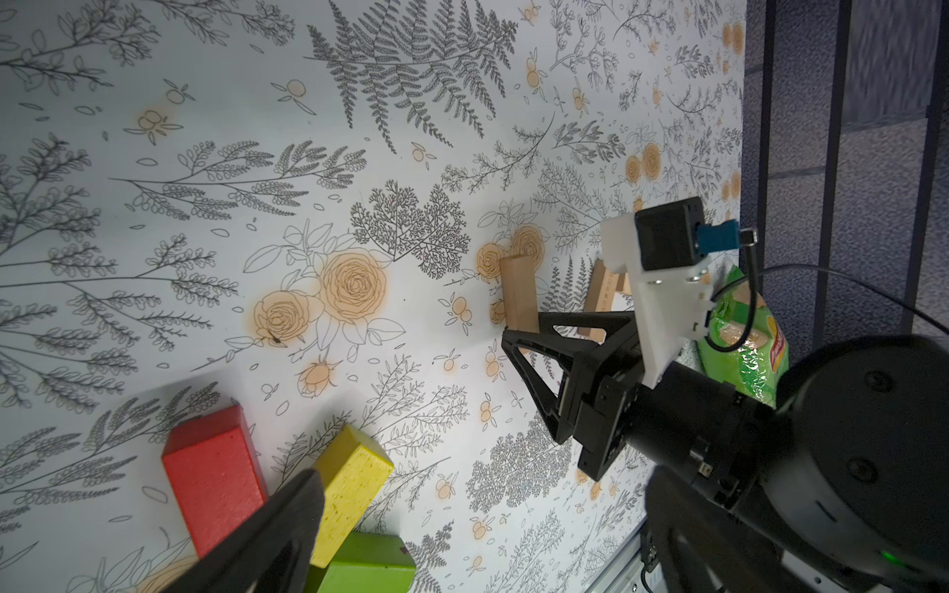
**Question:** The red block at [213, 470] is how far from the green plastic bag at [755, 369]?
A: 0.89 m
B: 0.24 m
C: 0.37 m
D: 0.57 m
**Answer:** D

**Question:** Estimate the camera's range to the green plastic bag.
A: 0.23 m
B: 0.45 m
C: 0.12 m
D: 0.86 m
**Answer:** B

